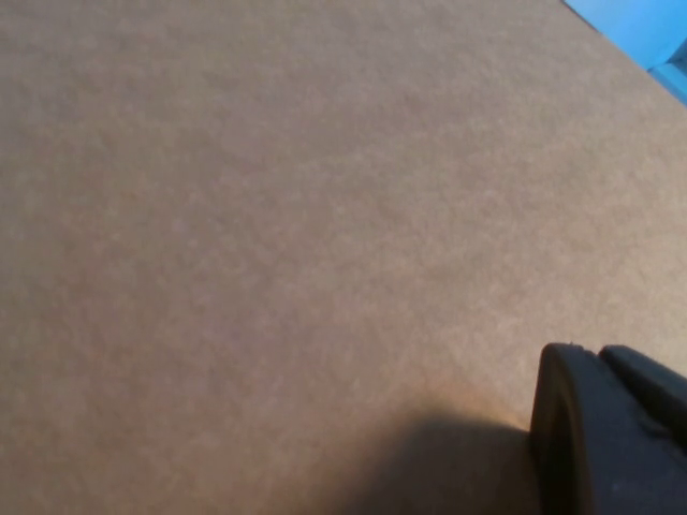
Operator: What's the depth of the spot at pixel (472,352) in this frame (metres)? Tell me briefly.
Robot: The camera sees the spot at pixel (472,352) at a depth of 0.132 m.
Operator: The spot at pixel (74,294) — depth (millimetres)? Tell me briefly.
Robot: The estimated depth of the spot at pixel (74,294) from the camera is 115 mm.
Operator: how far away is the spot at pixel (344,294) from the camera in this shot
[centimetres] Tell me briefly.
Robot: Seen from the camera, the spot at pixel (344,294) lies at a depth of 13.2 cm.
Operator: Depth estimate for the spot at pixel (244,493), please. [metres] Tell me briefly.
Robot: The spot at pixel (244,493) has a depth from the camera of 0.103 m.
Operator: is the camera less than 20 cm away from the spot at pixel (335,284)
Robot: Yes.
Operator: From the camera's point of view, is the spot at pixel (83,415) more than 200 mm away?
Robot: No.
